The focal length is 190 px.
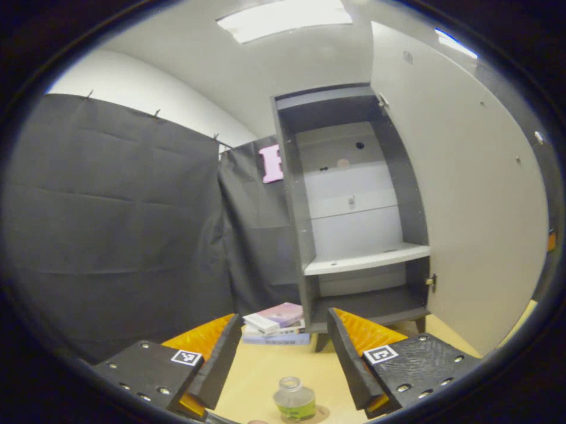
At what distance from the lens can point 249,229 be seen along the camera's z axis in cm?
115.1

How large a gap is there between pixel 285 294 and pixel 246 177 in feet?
2.957

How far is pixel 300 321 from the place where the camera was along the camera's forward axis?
23.28 inches

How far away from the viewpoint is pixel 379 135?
2.072ft

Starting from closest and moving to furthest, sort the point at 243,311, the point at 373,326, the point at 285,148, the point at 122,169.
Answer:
the point at 373,326 → the point at 285,148 → the point at 122,169 → the point at 243,311

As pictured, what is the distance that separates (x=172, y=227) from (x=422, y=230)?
3.664 ft

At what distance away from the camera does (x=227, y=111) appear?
92.96 inches

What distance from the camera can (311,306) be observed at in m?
0.475

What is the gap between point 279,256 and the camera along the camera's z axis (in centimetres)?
105.9

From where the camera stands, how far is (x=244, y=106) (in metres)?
2.294

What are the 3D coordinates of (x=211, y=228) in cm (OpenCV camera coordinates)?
(-45.8, 12.2, 114.1)

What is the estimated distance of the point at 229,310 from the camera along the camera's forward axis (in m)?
0.999

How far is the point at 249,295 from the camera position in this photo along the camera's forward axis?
1.062 meters

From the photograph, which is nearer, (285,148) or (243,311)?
(285,148)

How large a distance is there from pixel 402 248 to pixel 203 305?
3.355ft

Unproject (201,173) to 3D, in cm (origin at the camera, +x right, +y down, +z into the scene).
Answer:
(-57.4, -31.2, 121.8)

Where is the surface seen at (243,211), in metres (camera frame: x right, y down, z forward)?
(-0.256, -0.002, 1.193)

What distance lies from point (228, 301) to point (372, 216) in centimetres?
98.6

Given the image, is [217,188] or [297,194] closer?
[297,194]

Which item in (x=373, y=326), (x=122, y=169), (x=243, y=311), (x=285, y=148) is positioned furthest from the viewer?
(x=243, y=311)

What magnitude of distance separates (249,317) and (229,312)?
1.535 ft

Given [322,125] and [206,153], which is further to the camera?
[206,153]

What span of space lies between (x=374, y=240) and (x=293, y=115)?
61.3cm
